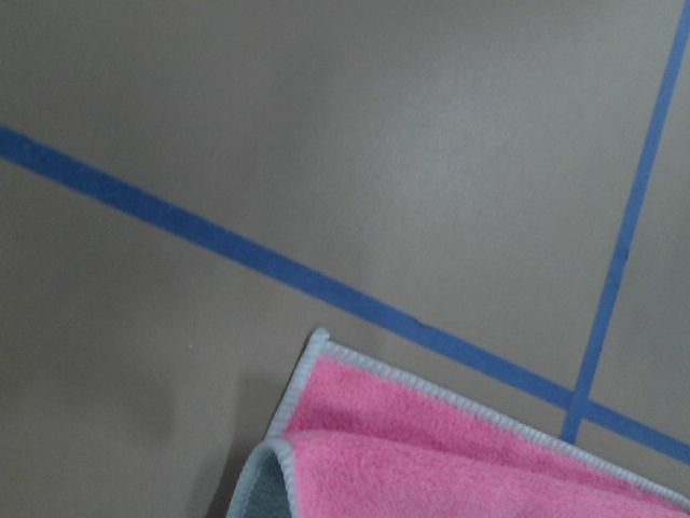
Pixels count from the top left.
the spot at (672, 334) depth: 27 centimetres
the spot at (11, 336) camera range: 17 centimetres
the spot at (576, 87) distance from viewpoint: 26 centimetres
